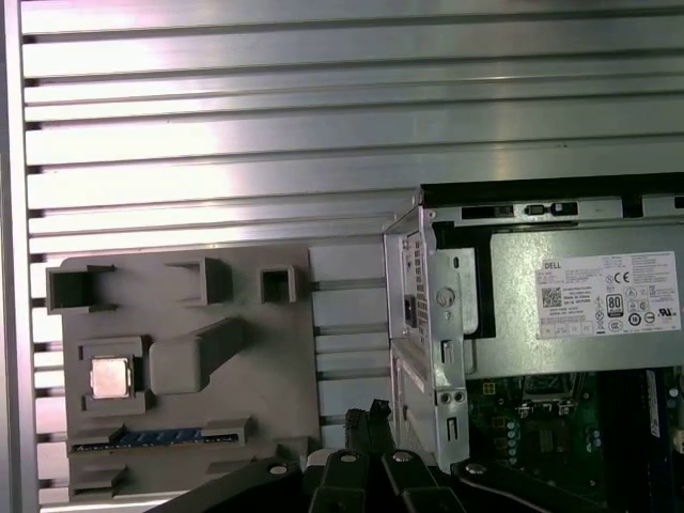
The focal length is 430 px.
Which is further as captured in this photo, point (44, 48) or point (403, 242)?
point (44, 48)

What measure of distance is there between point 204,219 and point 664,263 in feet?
1.108

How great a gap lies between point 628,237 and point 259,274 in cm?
24.5

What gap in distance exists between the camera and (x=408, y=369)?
276 millimetres

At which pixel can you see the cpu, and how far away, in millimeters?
(110, 377), 356 millimeters

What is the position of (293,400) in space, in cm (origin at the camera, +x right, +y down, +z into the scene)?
(-4.1, 12.1, 37.1)

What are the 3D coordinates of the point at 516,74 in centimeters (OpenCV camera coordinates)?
(16.4, -17.5, 39.0)

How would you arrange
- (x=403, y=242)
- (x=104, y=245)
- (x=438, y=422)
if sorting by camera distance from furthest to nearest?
(x=104, y=245) → (x=403, y=242) → (x=438, y=422)

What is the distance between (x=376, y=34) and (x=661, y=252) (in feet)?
0.974

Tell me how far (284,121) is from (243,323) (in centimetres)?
18.6

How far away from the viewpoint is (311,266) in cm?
38.1

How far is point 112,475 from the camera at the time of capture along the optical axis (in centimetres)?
35.2

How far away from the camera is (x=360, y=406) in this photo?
14.87 inches

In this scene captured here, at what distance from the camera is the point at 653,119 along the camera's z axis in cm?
39.0

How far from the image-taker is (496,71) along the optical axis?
389mm

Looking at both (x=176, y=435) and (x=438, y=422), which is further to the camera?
(x=176, y=435)

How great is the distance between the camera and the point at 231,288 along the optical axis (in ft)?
1.227

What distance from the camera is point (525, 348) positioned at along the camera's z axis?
0.223m
